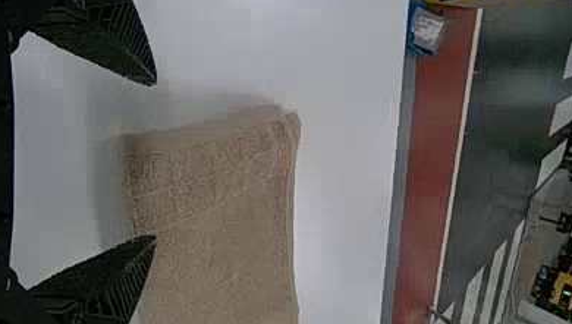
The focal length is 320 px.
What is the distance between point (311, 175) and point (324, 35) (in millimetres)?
147

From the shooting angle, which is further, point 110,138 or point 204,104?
point 204,104

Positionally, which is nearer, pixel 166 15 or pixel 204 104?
pixel 166 15

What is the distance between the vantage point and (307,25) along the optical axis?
304 millimetres

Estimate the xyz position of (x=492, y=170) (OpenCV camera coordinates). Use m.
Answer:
(2.315, 0.099, 3.586)

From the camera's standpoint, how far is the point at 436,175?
2.617m

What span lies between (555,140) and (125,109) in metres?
7.375

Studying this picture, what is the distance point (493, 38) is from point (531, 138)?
2.531 m

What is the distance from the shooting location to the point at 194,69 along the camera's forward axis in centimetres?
24.1

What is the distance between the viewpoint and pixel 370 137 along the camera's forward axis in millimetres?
413

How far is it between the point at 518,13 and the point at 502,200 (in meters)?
2.315

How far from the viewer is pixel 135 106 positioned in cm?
21.9

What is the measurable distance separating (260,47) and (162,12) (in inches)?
3.41

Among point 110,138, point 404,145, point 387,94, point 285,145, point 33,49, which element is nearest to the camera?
point 33,49

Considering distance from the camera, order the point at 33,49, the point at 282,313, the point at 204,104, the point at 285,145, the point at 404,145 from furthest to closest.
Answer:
1. the point at 404,145
2. the point at 282,313
3. the point at 285,145
4. the point at 204,104
5. the point at 33,49

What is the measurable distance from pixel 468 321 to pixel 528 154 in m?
2.531

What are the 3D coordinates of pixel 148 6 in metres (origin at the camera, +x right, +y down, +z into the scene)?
(-0.093, -0.105, 0.210)

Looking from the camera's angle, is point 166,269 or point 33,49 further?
point 166,269

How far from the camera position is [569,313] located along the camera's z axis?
23.261 feet

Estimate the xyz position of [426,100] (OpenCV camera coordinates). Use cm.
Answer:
(96.3, -42.4, 219.2)

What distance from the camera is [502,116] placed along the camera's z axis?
134.65 inches

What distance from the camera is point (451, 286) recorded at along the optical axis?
3.528 metres

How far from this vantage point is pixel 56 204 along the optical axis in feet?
0.656
